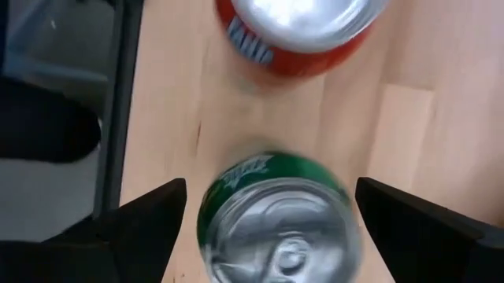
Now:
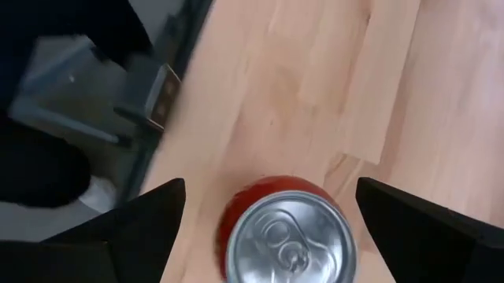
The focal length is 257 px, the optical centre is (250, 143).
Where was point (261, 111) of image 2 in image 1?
out of view
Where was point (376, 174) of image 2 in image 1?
[398, 1]
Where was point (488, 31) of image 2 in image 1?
out of view
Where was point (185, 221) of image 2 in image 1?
[193, 82]
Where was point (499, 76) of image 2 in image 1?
out of view
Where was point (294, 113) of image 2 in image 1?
out of view
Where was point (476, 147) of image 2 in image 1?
out of view
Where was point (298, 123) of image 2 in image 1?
out of view
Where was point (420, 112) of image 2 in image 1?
out of view
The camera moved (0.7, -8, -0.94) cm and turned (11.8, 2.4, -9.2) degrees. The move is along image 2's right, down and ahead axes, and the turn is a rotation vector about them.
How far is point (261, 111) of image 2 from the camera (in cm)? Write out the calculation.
Match in image 1: out of view, so can't triangulate
Depth by eye ≈ 23.4 cm
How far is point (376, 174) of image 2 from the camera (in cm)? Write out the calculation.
Match in image 1: (398, 1)
Lens distortion: small
Corrected for the turn = (398, 1) rotated by (-11.8, -2.4, 9.2) degrees = (388, 87)
Parallax in y = 87 - 174 = -87 px
Pixels from centre = 87 - 143 = -56 px
Depth = (focal length × move down - pixels from centre × move ahead) / parallax = (257 × (-8) - (-56) × (-0.94)) / (-87) = (-2056 - 52.64) / (-87) = -2108.64 / (-87) = 24.2 cm
